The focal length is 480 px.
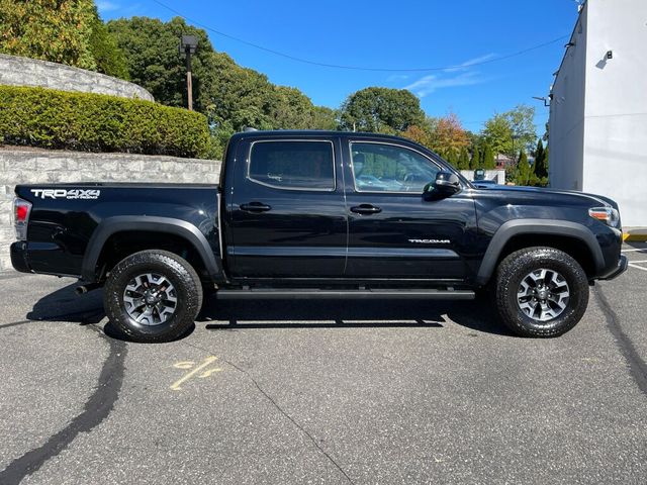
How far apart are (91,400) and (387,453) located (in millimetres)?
2076

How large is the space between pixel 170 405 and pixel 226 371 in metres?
0.63

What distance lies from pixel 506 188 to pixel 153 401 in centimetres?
360

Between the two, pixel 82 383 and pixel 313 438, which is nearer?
pixel 313 438

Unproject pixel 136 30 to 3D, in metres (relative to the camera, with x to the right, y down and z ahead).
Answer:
(-14.93, -16.96, 38.62)

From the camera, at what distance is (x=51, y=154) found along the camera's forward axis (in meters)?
8.57

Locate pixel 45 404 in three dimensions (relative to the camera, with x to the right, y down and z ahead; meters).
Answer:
(-1.89, 1.10, 3.28)

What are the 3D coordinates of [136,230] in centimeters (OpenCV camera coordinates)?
(-170, -11, 439)

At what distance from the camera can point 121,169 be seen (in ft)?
31.0

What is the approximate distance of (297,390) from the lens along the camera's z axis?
3490 millimetres

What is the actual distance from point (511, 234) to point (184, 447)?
10.6 feet

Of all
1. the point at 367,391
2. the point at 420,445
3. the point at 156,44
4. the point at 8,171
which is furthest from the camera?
the point at 156,44

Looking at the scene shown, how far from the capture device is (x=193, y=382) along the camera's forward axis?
3.64m

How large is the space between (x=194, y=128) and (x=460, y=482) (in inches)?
404

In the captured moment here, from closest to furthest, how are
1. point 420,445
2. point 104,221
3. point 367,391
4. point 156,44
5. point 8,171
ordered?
1. point 420,445
2. point 367,391
3. point 104,221
4. point 8,171
5. point 156,44

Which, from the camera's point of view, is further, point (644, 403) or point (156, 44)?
point (156, 44)

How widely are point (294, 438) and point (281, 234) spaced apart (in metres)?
1.99

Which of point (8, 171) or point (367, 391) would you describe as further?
point (8, 171)

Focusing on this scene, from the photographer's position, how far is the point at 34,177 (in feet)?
27.6

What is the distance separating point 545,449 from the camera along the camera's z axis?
275 centimetres

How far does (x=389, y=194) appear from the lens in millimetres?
4465

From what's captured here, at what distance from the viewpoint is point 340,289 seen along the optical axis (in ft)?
15.0

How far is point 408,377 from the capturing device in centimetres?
370
